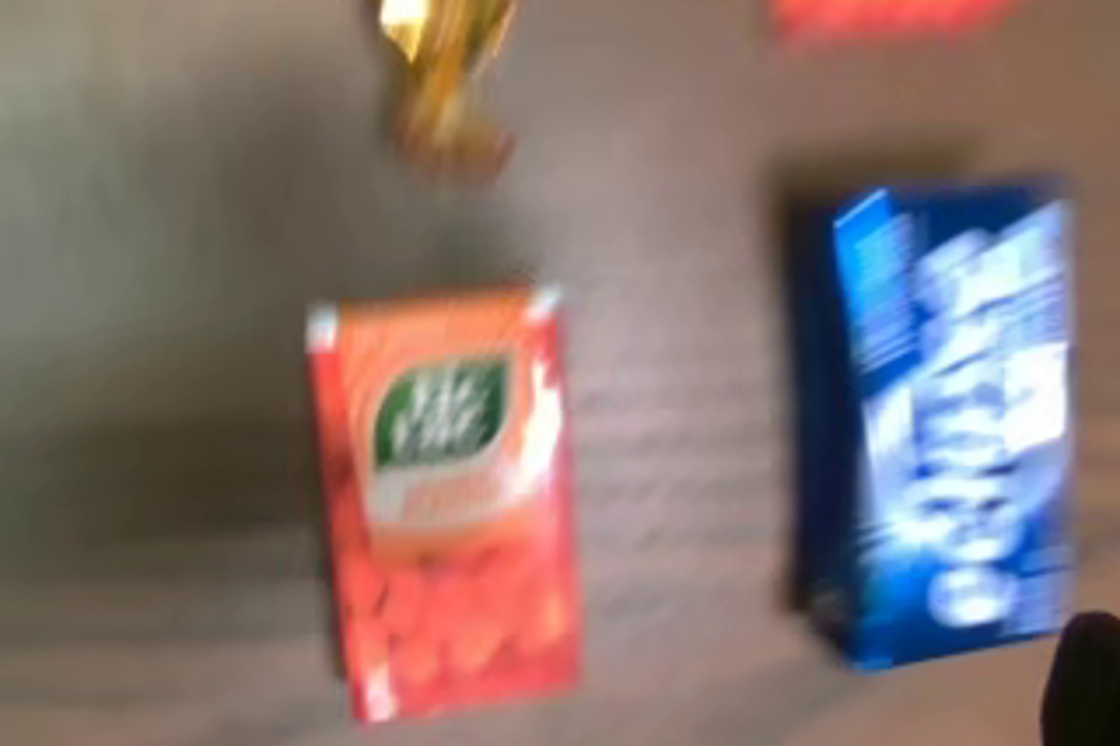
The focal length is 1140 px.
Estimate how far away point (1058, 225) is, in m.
0.20
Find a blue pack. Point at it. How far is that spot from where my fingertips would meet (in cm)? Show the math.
Where the fingertips would meet: at (478, 679), depth ≈ 9.6 cm
Blue pack: at (943, 429), depth ≈ 18.1 cm
Ahead = object depth − fingertip depth = 18.1 − 9.6 = 8.5 cm
Right of the fingertips ≈ 7.4 cm
Down from the fingertips ≈ -0.9 cm
Total distance = √(ahead² + right² + down²) = √(8.5² + 7.4² + (-0.9)²) = 11.3 cm
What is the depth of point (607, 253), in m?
0.19
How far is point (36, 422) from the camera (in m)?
0.17
